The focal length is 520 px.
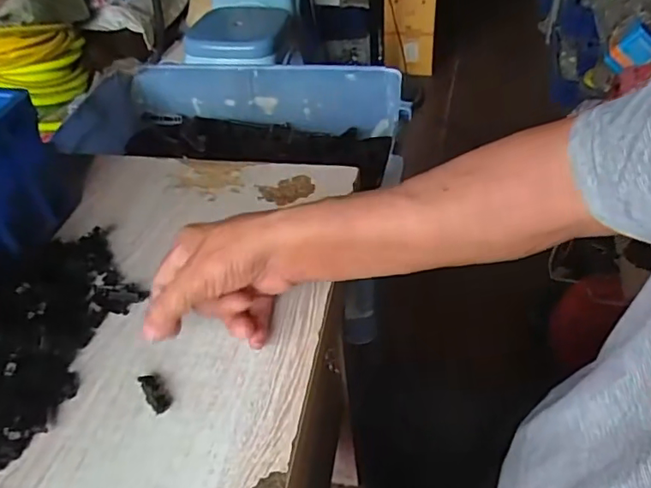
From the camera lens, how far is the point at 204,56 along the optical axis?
1545 mm

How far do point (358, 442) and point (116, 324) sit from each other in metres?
0.469

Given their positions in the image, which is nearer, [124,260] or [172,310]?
[172,310]

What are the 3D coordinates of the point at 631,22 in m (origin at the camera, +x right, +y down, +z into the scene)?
(0.720, -0.521, 1.193)

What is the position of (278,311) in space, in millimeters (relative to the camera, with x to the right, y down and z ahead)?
(-39, 56, 442)

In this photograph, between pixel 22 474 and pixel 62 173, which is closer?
pixel 22 474

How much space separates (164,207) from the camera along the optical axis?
0.551 metres

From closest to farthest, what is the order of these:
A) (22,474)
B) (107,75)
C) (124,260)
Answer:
(22,474)
(124,260)
(107,75)

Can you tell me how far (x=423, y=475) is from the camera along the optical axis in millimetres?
779

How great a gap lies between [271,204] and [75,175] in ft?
0.710

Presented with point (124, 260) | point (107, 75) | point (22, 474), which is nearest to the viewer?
point (22, 474)

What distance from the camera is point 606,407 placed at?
299mm

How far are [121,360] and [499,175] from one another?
31.8cm

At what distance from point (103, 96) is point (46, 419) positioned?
65.1cm

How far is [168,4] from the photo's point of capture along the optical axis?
2137mm

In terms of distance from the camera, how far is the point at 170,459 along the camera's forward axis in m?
0.359

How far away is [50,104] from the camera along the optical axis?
1854 millimetres

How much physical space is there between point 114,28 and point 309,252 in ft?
6.501

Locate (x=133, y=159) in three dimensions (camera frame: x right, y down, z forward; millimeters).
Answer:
(-219, -96, 612)

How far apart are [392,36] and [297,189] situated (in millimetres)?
1902

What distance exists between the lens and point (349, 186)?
0.550 m

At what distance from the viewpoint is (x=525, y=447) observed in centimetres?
37.1
